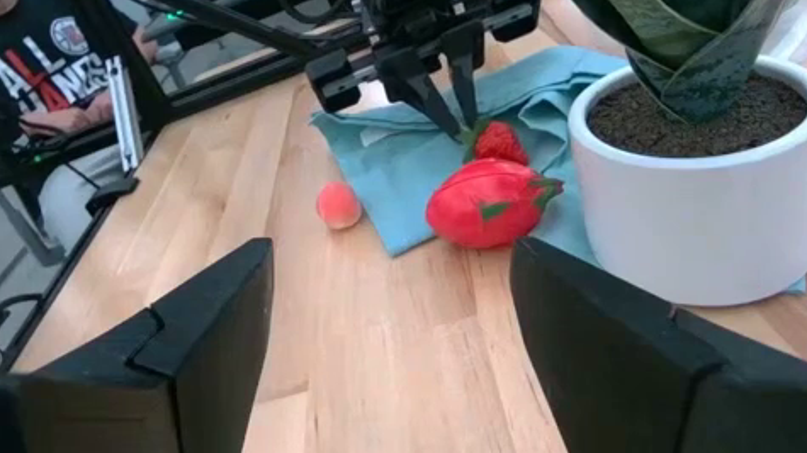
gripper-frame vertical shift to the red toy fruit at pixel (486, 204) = Down 6.8cm
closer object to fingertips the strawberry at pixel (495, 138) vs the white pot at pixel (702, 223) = The white pot
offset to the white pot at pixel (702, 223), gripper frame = Right 12.7cm, then down 4.0cm, then forward 9.4cm
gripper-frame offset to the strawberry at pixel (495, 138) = Right 8.9cm, then down 5.8cm, then forward 25.5cm
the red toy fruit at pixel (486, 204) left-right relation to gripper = Right
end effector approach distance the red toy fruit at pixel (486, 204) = 17.1cm
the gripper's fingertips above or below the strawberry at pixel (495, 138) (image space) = Below
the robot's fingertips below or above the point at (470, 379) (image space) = Above
